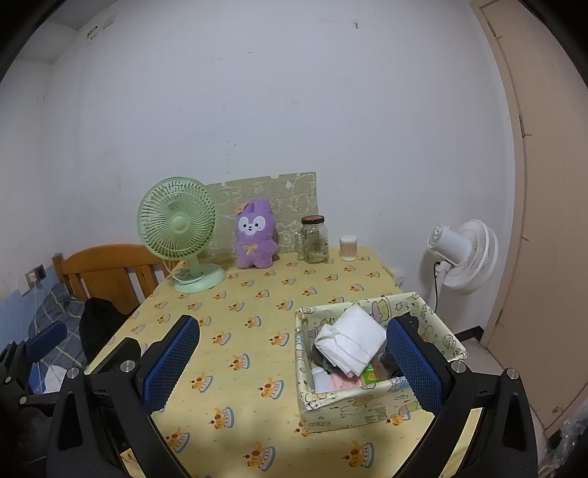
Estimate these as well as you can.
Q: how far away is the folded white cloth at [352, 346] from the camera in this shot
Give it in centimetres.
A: Somewhere near 25.3 cm.
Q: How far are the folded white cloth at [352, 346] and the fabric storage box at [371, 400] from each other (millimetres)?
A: It comes to 78 mm.
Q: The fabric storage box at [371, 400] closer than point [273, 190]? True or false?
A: true
